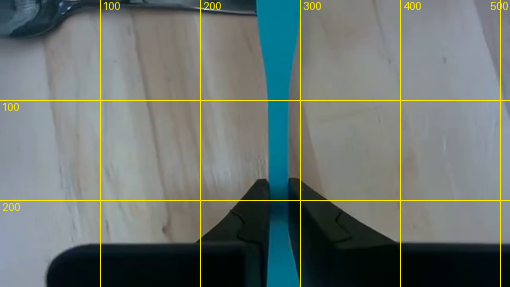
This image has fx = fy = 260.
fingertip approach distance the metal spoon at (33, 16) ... 49mm.
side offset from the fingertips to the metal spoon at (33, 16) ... Left by 125mm.
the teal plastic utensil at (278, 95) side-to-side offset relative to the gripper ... Left by 1mm.
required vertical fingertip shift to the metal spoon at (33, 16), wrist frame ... Up by 73mm.
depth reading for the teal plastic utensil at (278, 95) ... 109mm.
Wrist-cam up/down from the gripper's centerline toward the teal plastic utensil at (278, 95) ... Up.
